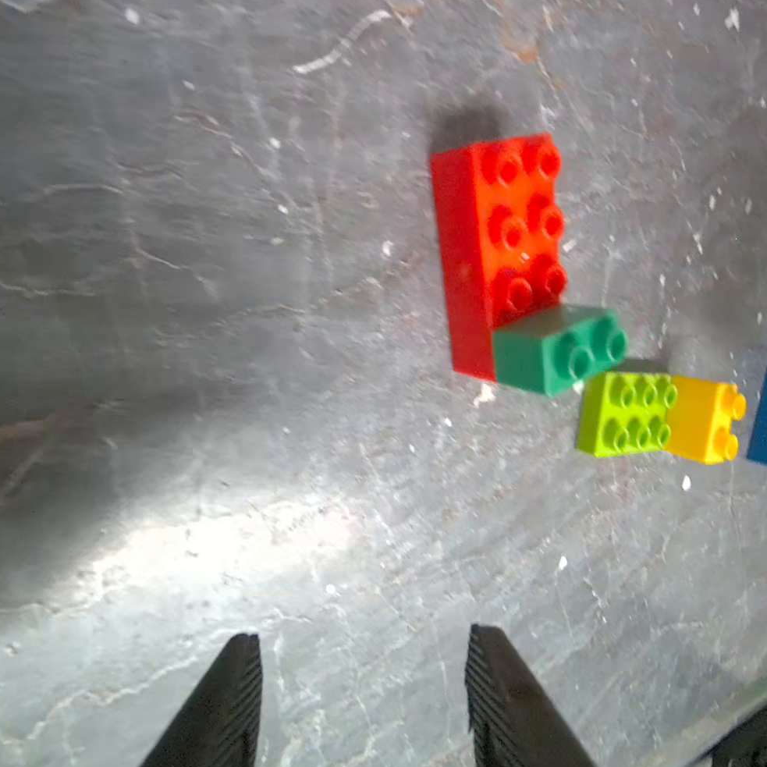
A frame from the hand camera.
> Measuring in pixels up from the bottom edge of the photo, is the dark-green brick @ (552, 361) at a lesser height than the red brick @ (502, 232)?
yes
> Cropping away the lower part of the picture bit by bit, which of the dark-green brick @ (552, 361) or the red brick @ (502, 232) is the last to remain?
the red brick
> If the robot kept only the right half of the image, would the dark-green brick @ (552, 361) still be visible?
yes
